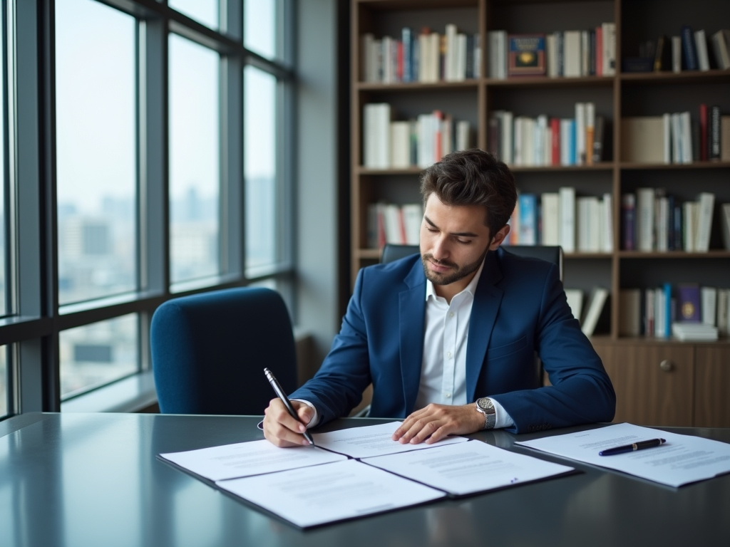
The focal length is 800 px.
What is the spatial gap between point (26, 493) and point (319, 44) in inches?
145

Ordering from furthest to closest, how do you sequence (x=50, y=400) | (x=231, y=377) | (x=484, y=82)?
(x=484, y=82) → (x=50, y=400) → (x=231, y=377)

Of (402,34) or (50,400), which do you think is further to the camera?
(402,34)

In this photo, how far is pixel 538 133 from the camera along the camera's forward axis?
4.12 m

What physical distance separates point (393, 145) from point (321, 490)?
10.8ft

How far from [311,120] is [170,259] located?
5.33 ft

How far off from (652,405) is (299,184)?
2.25m

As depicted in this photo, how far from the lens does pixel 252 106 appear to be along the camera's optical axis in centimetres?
421

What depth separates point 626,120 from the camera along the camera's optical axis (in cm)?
412

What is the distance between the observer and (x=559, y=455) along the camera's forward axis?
55.6 inches

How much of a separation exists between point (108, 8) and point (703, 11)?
2992 millimetres

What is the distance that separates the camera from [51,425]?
1640 millimetres

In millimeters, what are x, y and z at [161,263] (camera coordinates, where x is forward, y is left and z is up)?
(3139, 802, 38)

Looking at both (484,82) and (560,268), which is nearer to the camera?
(560,268)

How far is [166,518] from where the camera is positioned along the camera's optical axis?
3.67ft

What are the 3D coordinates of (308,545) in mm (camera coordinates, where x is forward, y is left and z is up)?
(1015, 72, -347)

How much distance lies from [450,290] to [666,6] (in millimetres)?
2813

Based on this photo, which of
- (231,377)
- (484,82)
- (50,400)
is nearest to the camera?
(231,377)

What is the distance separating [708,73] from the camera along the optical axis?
3867 millimetres

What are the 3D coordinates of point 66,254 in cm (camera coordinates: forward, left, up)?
(268, 100, 6)

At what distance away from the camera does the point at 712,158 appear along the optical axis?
3988 millimetres

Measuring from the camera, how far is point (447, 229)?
2.00 meters

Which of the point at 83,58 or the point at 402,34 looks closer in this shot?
the point at 83,58
